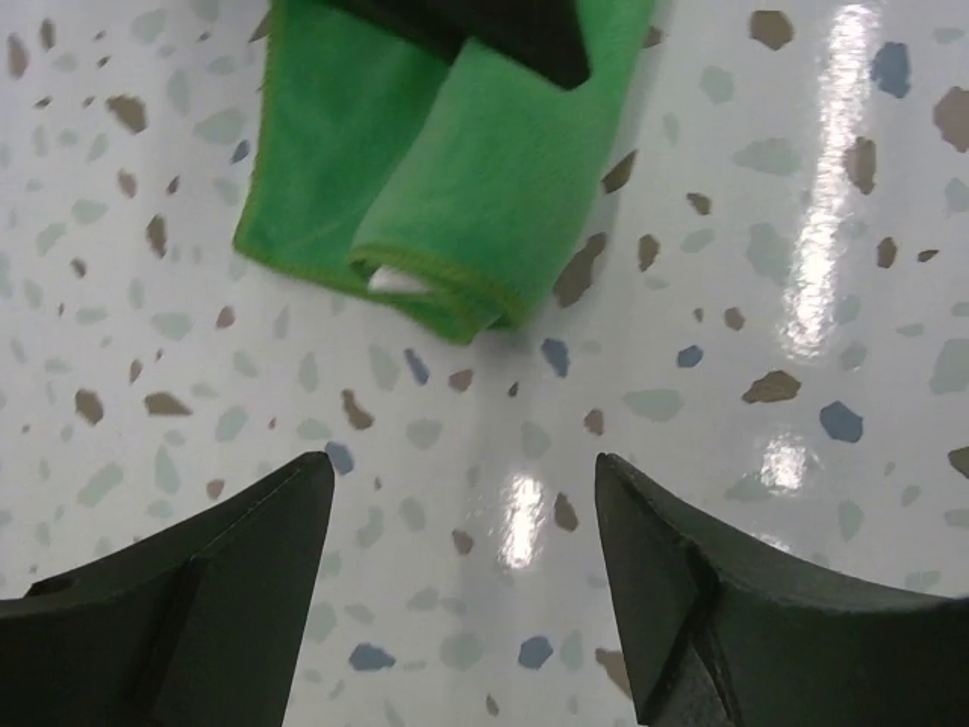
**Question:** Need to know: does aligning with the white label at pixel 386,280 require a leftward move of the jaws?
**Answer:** Yes.

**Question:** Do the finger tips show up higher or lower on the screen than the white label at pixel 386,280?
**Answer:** Lower.

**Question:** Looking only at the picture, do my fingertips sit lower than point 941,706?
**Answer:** No.

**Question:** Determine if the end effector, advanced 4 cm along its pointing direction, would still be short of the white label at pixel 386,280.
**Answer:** Yes.

